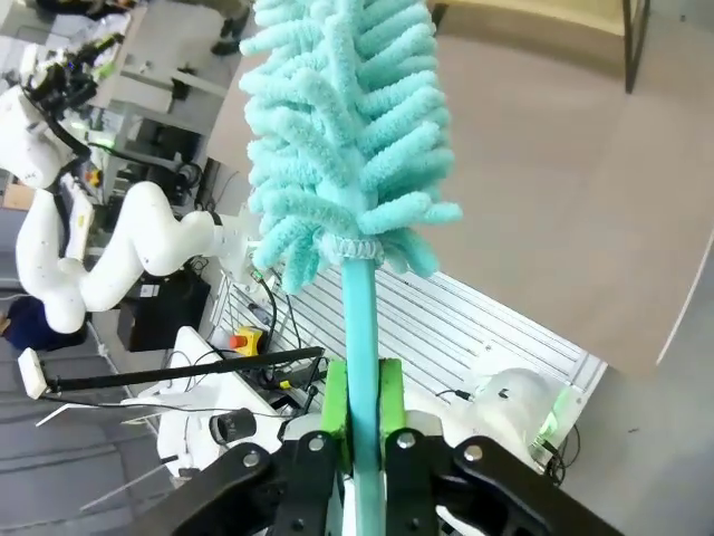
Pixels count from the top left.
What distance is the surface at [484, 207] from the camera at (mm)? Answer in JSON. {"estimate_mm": 642}
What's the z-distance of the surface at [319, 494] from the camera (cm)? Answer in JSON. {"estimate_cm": 8.3}
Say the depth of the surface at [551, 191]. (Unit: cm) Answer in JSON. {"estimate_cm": 57.7}
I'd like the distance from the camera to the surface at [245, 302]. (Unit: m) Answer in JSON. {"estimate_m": 1.160}
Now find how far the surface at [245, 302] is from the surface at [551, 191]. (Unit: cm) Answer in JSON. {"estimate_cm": 88.8}
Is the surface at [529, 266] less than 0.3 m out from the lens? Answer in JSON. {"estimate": false}
